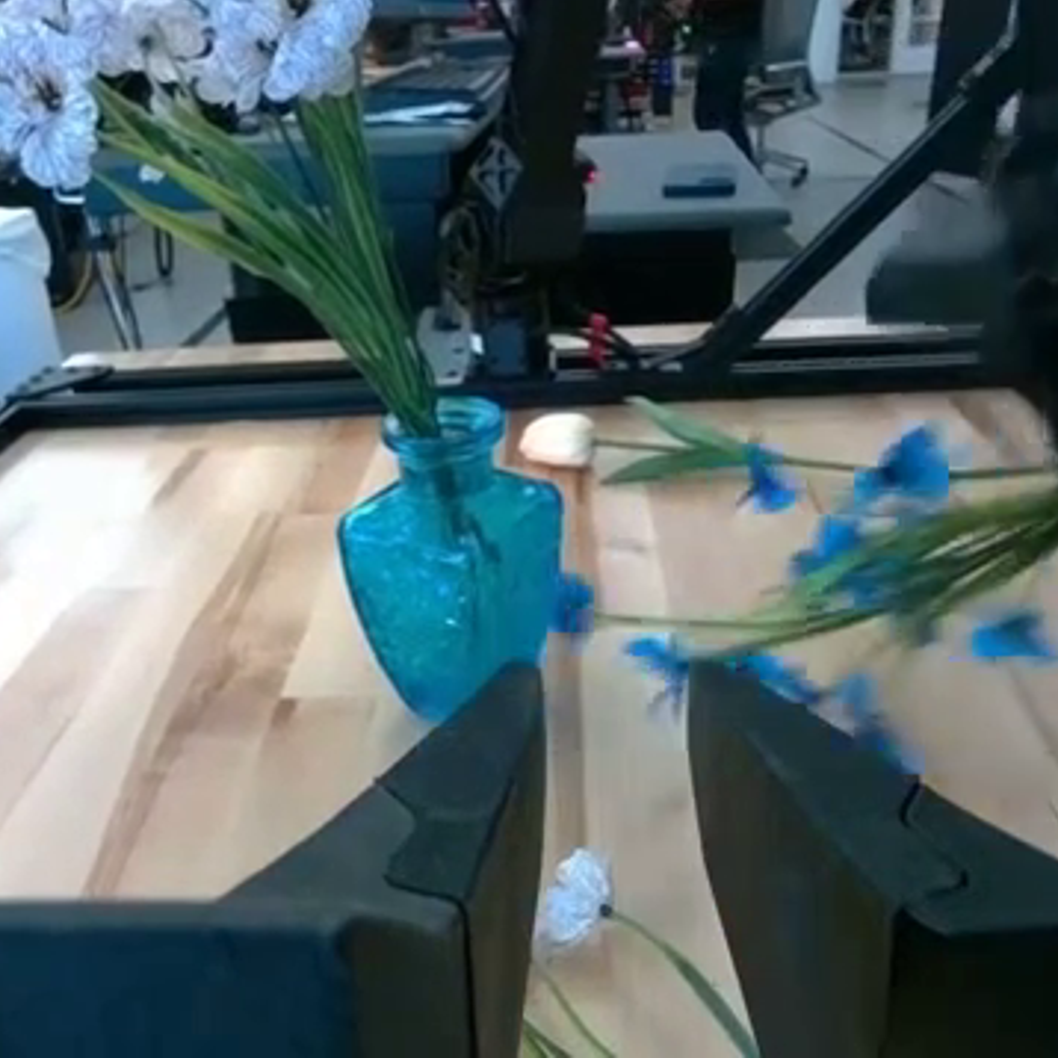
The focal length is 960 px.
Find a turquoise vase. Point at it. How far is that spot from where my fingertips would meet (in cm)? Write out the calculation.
Where the fingertips would meet: at (620, 702), depth ~ 11.0 cm
Turquoise vase: at (453, 539), depth ~ 35.3 cm
Ahead = object depth - fingertip depth = 35.3 - 11.0 = 24.3 cm
Right of the fingertips ~ -3.9 cm
Down from the fingertips ~ -1.8 cm
Straight-line distance = sqrt(ahead**2 + right**2 + down**2) = sqrt(24.3**2 + (-3.9)**2 + (-1.8)**2) = 24.7 cm
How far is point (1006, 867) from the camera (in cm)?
6.2
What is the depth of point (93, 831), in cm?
35.6
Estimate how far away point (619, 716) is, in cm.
39.6
